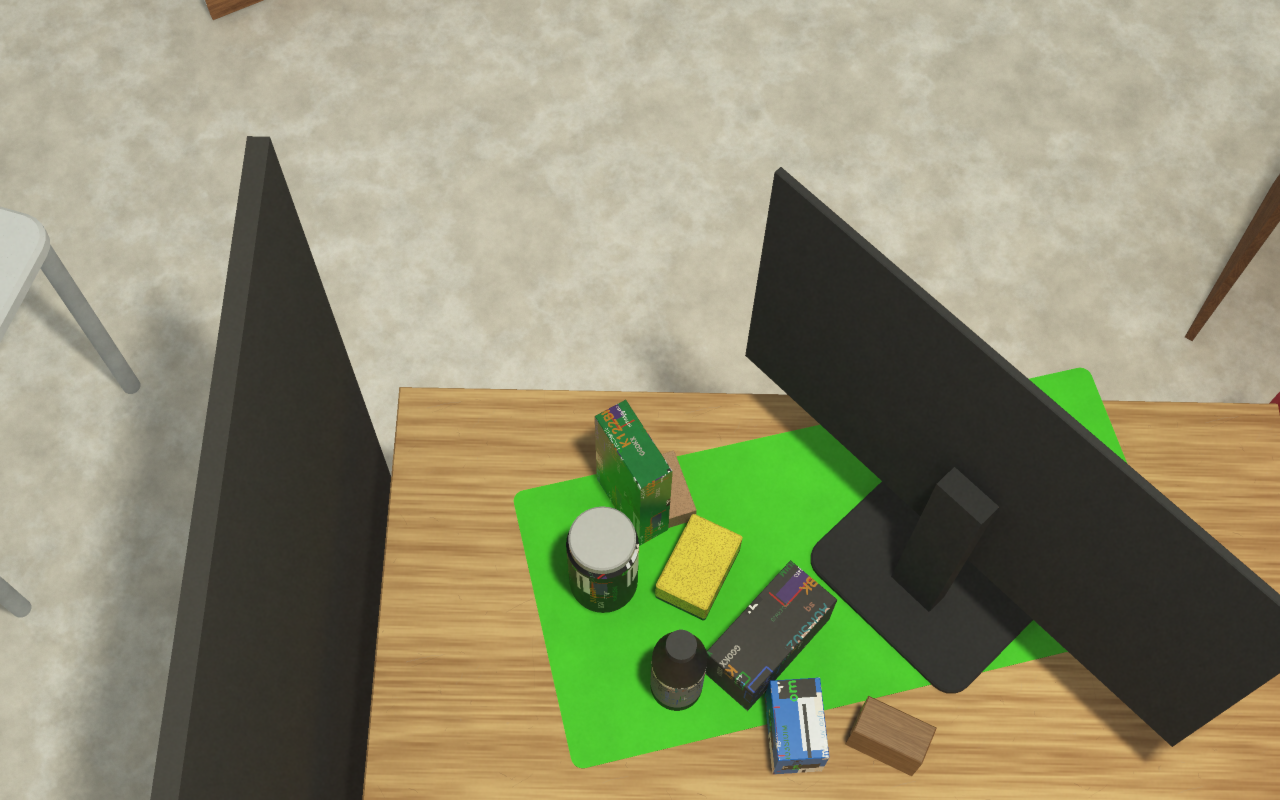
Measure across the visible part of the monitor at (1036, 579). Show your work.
Real size: about 57.5 cm
Endpoints: (749, 333), (1204, 724)
Apparent size = sqrt((1204 - 749)^2 + (724 - 333)^2) = 600 px
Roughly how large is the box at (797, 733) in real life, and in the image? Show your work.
Real size: about 9.2 cm
Endpoints: (792, 679), (801, 772)
Apparent size = sqrt((801 - 792)^2 + (772 - 679)^2) = 93 px
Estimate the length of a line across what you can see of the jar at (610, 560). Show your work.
Real size: about 7.2 cm
Endpoints: (567, 560), (638, 560)
Apparent size = 638 - 567 = 71 px
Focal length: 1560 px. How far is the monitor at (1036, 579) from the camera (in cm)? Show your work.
Depth = focal length * real size / apparent size = 1560 * 57.5 / 600 = 149.5 cm
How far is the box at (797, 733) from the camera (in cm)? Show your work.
Depth = focal length * real size / apparent size = 1560 * 9.2 / 93 = 154.3 cm
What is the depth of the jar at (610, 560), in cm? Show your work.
Depth = focal length * real size / apparent size = 1560 * 7.2 / 71 = 158.2 cm
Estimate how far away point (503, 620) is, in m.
1.68
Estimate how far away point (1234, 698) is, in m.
1.34
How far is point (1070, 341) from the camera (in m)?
2.51
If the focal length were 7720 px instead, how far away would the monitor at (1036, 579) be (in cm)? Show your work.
Depth = focal length * real size / apparent size = 7720 * 57.5 / 600 = 739.8 cm
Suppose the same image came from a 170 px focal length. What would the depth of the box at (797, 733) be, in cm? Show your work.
Depth = focal length * real size / apparent size = 170 * 9.2 / 93 = 16.8 cm
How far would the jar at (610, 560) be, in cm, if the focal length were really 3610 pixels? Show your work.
Depth = focal length * real size / apparent size = 3610 * 7.2 / 71 = 366.1 cm
